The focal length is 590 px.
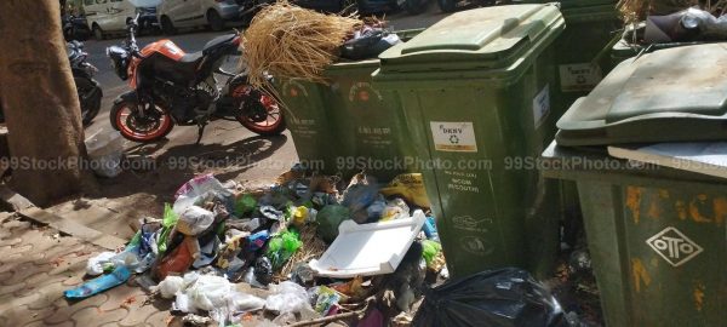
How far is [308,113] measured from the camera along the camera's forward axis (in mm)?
4312

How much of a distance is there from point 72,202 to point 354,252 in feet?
8.97

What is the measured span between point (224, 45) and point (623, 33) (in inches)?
145

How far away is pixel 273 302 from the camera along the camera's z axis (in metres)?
3.04

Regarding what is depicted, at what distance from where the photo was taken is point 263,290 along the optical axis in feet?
10.7

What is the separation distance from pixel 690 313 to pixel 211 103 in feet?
15.2

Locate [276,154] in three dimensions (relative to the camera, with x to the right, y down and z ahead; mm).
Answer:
(-819, -86, 5543)

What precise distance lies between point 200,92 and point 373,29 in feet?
7.72

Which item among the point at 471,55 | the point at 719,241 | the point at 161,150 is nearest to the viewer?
the point at 719,241

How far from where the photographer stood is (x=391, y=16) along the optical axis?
40.9ft

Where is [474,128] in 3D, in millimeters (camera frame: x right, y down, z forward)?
(475, -148, 2512)

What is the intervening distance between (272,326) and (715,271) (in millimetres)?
1903

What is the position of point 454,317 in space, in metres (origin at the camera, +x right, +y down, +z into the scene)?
(0.36, 0.60, 2.29)

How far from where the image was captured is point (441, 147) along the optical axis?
2.63 m

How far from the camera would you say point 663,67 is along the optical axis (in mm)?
2082

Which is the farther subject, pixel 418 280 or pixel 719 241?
pixel 418 280

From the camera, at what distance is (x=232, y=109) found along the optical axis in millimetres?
5629

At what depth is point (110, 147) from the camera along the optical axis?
203 inches

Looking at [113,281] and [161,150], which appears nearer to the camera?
[113,281]

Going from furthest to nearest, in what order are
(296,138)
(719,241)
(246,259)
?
(296,138)
(246,259)
(719,241)

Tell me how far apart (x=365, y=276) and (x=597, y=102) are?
1567 millimetres

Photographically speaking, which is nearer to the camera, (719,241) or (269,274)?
(719,241)

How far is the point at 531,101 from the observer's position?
2.71 metres
